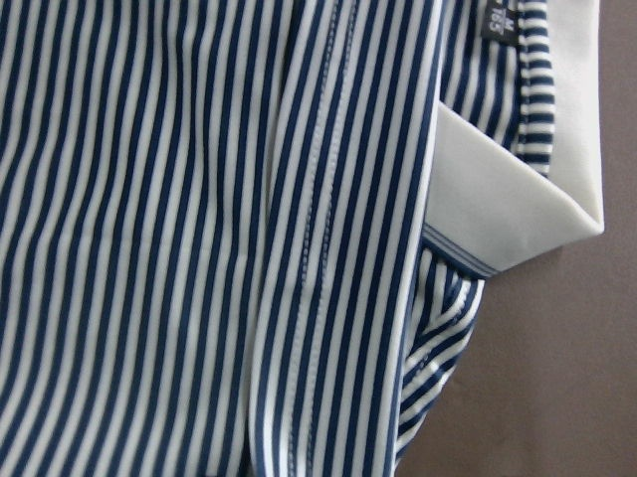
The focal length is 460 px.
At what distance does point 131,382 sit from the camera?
0.143 metres

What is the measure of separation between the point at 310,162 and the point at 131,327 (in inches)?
3.01

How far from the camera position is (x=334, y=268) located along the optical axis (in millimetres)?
146

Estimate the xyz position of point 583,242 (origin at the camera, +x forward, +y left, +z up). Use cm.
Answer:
(16.1, -9.2, -0.2)

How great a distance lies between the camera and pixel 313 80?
0.149 meters

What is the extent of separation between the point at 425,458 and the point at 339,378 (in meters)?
0.042

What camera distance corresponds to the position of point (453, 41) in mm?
161

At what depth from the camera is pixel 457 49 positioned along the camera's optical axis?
16.1 cm

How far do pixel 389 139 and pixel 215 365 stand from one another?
90 millimetres

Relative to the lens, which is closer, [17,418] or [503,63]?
[17,418]

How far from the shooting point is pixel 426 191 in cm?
14.5

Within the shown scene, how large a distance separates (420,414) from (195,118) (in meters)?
0.123

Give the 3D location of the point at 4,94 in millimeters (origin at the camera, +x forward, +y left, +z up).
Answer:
(150, 103, 47)

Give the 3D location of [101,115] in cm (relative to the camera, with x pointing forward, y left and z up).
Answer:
(15.1, 7.2, 4.0)

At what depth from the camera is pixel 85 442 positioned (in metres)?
0.139

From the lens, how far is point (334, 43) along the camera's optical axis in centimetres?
15.1

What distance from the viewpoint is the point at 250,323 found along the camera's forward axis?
5.76 inches

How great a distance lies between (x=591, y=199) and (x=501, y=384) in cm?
6.9
